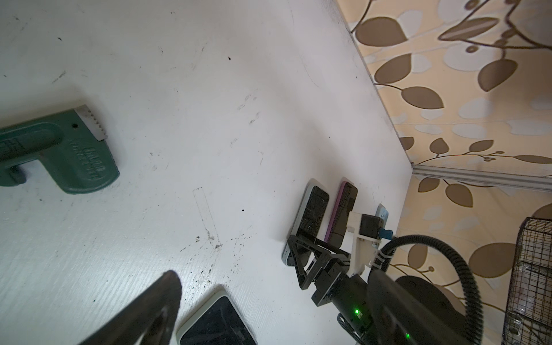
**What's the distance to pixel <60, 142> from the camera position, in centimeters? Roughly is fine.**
Approximately 14 cm.

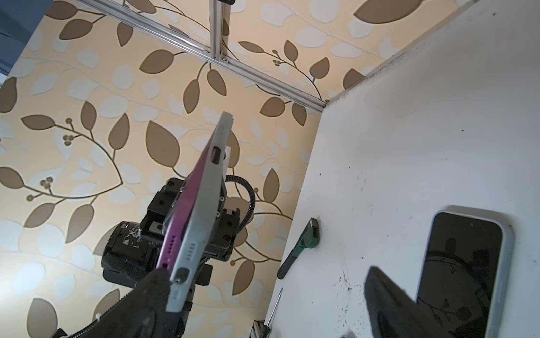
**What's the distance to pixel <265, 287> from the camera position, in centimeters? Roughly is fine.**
Approximately 79 cm.

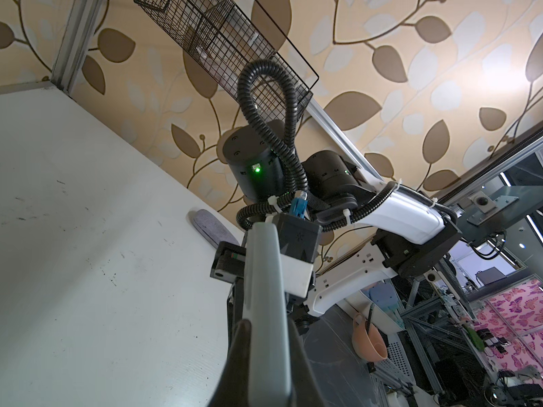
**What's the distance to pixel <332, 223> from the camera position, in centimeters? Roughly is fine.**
Approximately 27 cm.

